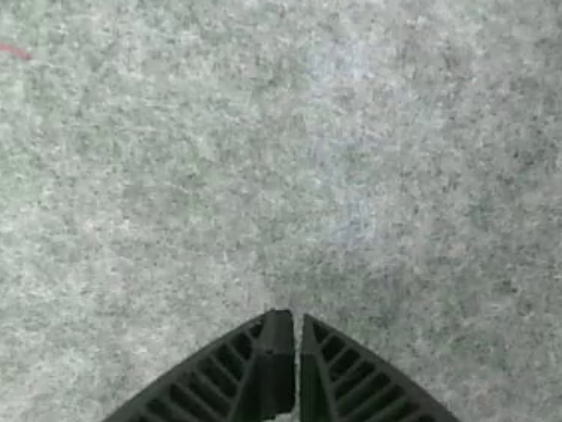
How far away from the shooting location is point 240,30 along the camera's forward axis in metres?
0.170

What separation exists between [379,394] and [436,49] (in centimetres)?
9.8

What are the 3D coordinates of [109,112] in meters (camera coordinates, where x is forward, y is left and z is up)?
(0.170, 0.042, 0.024)

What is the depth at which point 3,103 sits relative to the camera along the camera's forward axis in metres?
0.169

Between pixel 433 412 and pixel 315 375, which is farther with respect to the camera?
pixel 315 375

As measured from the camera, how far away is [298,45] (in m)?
0.171

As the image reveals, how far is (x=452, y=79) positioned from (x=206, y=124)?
6.3 centimetres

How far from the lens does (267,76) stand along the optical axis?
170 millimetres

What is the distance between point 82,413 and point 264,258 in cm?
5.7

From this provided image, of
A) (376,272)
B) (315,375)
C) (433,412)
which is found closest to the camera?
(433,412)

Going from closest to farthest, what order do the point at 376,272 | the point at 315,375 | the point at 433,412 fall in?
the point at 433,412 < the point at 315,375 < the point at 376,272

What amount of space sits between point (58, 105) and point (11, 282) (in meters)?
0.044

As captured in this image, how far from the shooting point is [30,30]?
170 mm

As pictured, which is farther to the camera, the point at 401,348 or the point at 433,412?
the point at 401,348

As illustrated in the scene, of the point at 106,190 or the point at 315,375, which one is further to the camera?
the point at 106,190

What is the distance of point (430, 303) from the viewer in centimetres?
16.4

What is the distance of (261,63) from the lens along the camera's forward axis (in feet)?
0.554

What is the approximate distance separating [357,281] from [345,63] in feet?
0.181

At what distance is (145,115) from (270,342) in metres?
0.073

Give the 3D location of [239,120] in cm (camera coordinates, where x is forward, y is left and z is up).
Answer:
(16.7, 1.0, 2.2)

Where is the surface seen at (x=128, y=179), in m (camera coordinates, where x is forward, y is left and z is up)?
(0.169, 0.037, 0.008)

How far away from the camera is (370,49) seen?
0.558 ft

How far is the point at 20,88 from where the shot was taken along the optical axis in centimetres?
17.0
